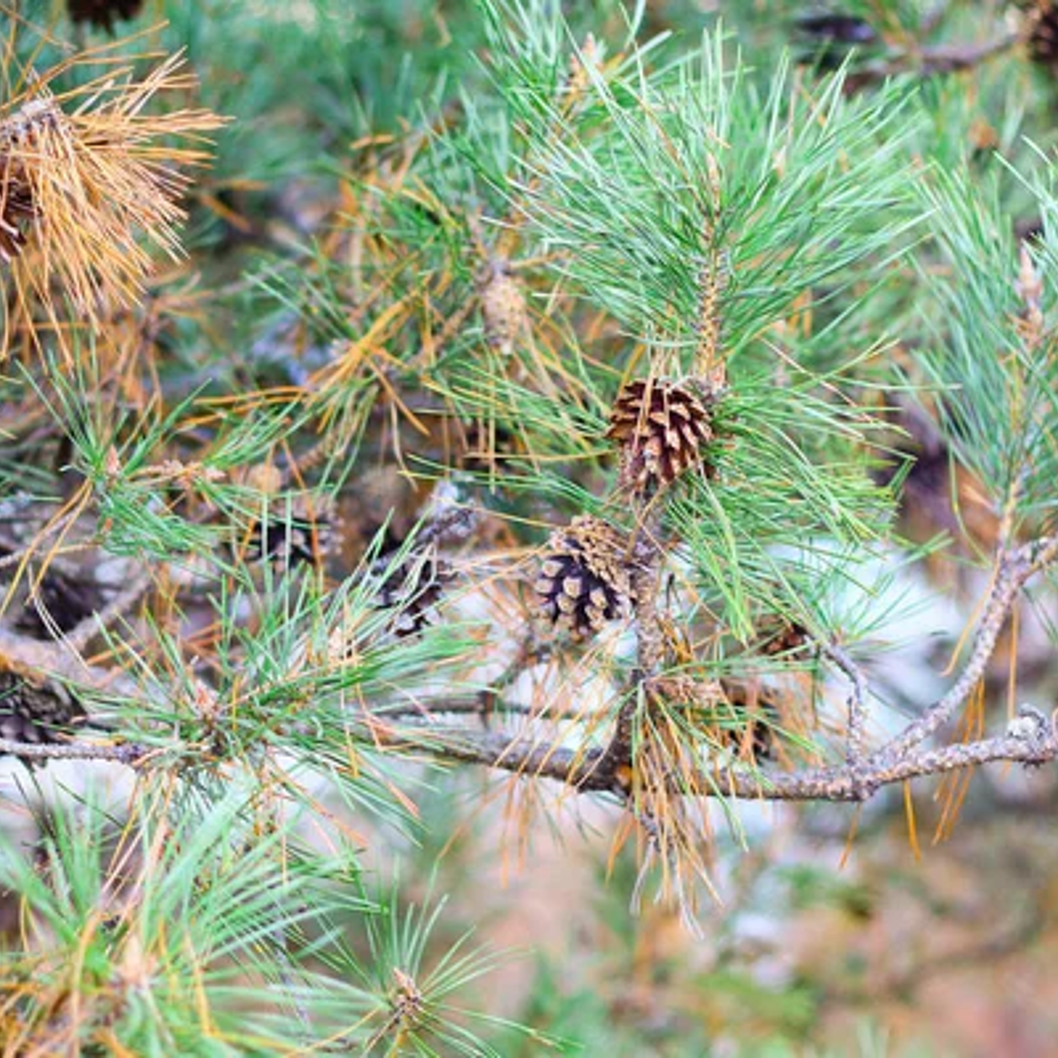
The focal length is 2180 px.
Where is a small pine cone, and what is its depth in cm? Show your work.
Pixel: (585, 577)
Edge pixels: (575, 633), (596, 519)
Span in the image = √((596 − 575)² + (633 − 519)²) = 116 px
Physical span ≈ 4.0 cm
Distance = focal length × physical span / span in the image = 2180 × 4.0 / 116 = 75.2 cm
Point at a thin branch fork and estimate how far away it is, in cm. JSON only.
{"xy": [1051, 546], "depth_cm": 82.9}
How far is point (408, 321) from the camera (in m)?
0.95
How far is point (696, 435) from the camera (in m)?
0.75
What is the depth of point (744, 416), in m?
0.77
